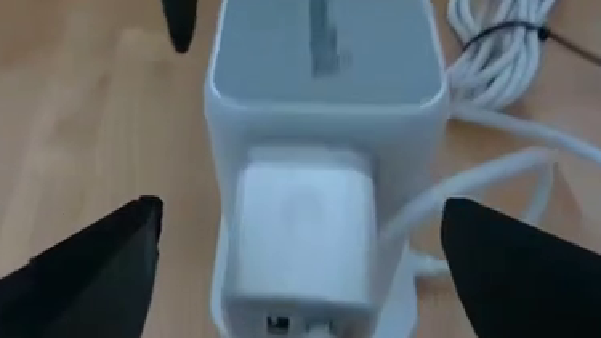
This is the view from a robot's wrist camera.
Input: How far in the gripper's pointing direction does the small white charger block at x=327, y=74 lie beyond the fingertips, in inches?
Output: The small white charger block at x=327, y=74 is 1.1 in ahead.
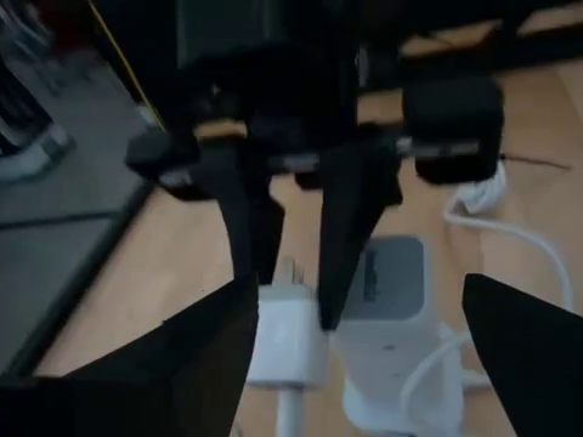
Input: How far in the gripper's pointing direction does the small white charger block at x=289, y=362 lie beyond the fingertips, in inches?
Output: The small white charger block at x=289, y=362 is 1.0 in ahead.
